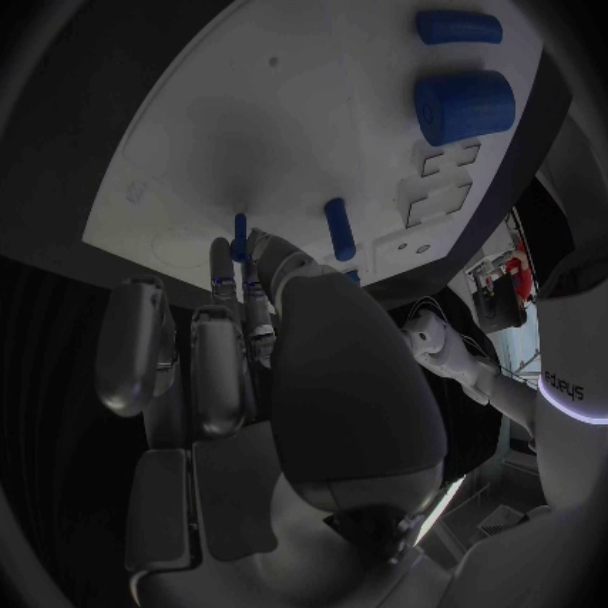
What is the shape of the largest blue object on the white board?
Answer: It is a thick cylinder.
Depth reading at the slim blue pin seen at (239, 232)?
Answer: 0.128 m
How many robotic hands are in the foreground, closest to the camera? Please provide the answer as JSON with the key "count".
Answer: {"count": 1}
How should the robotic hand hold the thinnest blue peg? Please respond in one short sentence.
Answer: It should pinch the peg gently between the thumb and a fingertip.
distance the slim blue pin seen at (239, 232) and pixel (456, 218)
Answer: 0.275 m
